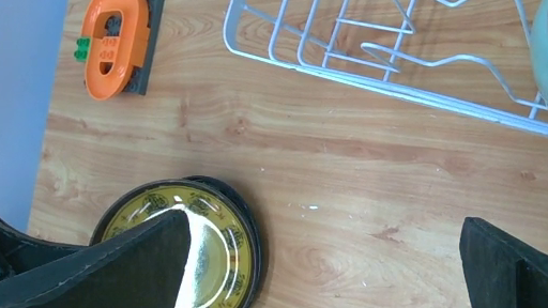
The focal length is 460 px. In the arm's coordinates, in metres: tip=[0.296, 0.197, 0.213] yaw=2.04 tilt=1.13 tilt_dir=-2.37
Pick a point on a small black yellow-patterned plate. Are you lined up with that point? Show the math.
Small black yellow-patterned plate: pixel (224, 270)
Where the gripper would land if it went straight down: (490, 233)
Offset right in the picture: about -0.228 m
Offset up in the picture: about -0.028 m
Picture right, in the arm's axes = (cos(yaw), sin(yaw)) = (cos(2.04), sin(2.04)) = (-0.452, 0.892)
Picture up, in the arm's axes = (-sin(yaw), cos(yaw)) = (-0.892, -0.452)
Move = offset right * picture right + offset up * picture up = -0.228 * (-0.452, 0.892) + (-0.028) * (-0.892, -0.452) = (0.128, -0.191) m
Target = tip + move = (0.296, 0.197) + (0.128, -0.191) = (0.424, 0.006) m
Distance to move = sqrt(0.128^2 + (-0.191)^2) = 0.230 m
Lined up (within 0.02 m)? 0.230 >= 0.02, so no
